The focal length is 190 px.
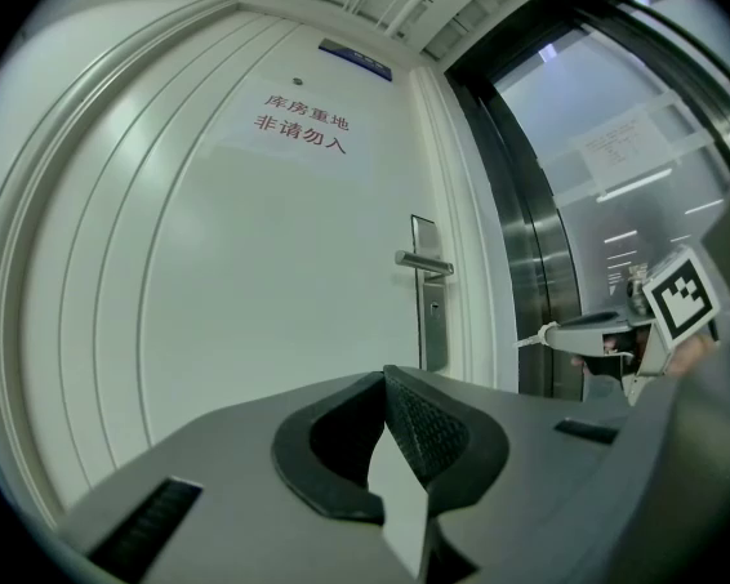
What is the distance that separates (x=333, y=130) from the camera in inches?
13.25

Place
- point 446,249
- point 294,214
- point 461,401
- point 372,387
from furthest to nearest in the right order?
point 446,249
point 294,214
point 372,387
point 461,401

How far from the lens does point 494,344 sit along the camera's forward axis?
0.385m

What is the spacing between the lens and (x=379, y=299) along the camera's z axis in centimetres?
33.1

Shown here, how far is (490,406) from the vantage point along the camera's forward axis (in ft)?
0.205

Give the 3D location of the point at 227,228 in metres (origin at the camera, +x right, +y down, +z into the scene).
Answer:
(-0.192, -0.084, 0.234)

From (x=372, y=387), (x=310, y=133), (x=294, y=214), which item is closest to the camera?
(x=372, y=387)

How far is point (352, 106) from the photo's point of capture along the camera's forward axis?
1.226ft

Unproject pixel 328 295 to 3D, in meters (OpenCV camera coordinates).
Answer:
(-0.055, 0.006, 0.291)

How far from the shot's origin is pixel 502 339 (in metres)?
0.453

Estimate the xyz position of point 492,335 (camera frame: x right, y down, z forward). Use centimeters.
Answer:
(28.8, 10.5, 38.8)

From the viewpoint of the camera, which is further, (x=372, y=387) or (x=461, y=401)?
(x=372, y=387)

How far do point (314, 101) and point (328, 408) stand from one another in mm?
553

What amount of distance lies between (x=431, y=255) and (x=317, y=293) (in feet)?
0.836

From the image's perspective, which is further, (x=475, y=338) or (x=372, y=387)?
(x=475, y=338)

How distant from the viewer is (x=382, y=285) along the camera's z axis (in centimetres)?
33.8

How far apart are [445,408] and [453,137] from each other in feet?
2.430

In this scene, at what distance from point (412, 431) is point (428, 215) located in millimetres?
444

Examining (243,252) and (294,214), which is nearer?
(243,252)

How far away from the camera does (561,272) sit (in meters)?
0.472

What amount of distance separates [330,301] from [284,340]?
8.7cm

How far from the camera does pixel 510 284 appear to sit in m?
0.525

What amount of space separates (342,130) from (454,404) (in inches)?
19.50
